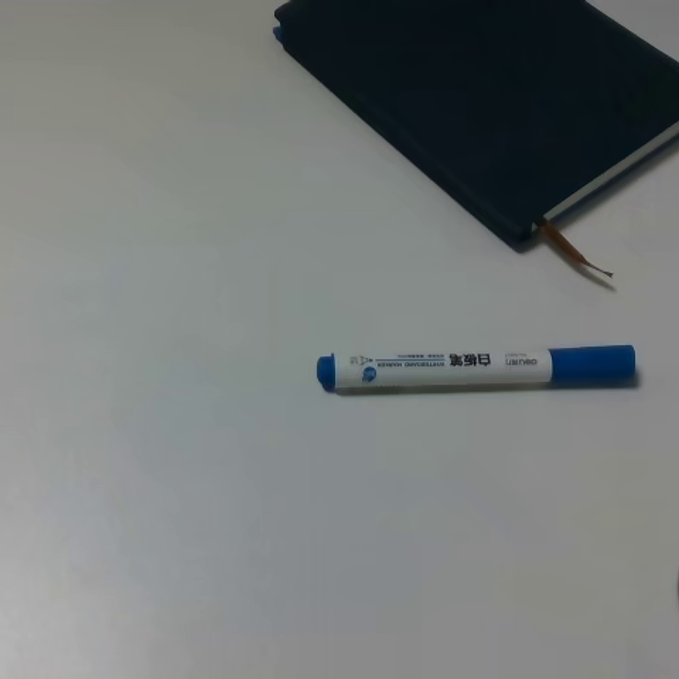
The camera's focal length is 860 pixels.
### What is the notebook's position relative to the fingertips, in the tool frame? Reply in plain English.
Along the gripper's own axes, the notebook is offset from the fingertips by 12.4 cm to the right, 1.1 cm up and 38.2 cm forward.

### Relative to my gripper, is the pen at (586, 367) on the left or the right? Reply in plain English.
Relative to the gripper, the pen is on the right.

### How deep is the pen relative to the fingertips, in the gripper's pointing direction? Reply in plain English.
The forward offset of the pen from the gripper's fingertips along the gripper's pointing direction is 24.8 cm.

